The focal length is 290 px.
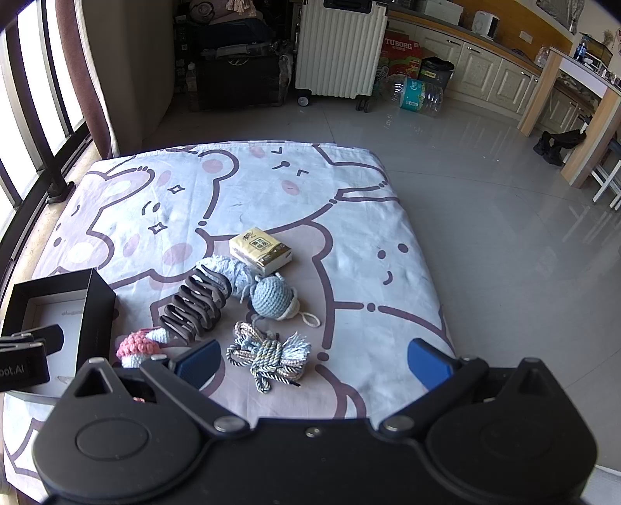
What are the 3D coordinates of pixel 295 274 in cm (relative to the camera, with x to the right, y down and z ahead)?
(-3.0, 0.7, 39.9)

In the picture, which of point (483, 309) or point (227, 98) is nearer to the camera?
point (483, 309)

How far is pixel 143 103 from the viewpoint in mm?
722

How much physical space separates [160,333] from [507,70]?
2343 millimetres

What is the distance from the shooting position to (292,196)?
1.627 ft

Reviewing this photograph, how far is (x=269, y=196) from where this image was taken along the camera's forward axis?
489mm

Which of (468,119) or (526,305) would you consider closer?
(526,305)

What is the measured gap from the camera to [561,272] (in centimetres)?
73.9

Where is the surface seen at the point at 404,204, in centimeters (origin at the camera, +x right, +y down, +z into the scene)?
(25.4, -19.0, 80.0)

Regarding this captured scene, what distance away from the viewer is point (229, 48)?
0.854m

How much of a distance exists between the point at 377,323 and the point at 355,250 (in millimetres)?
122

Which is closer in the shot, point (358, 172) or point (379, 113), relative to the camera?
point (358, 172)

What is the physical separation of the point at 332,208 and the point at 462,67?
5.686ft

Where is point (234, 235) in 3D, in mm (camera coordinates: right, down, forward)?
(-126, -52, 429)

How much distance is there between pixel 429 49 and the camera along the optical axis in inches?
49.30

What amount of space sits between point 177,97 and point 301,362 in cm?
128.7

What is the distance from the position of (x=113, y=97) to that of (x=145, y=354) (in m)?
0.637

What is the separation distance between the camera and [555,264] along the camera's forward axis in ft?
2.480

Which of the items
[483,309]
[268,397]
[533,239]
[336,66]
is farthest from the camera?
[336,66]

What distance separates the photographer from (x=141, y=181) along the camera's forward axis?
0.491m

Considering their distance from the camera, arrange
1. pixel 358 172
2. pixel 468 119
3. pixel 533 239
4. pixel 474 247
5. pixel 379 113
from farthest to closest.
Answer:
1. pixel 468 119
2. pixel 379 113
3. pixel 533 239
4. pixel 474 247
5. pixel 358 172

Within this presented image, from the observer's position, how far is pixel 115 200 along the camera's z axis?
459 mm

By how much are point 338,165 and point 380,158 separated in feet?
1.446
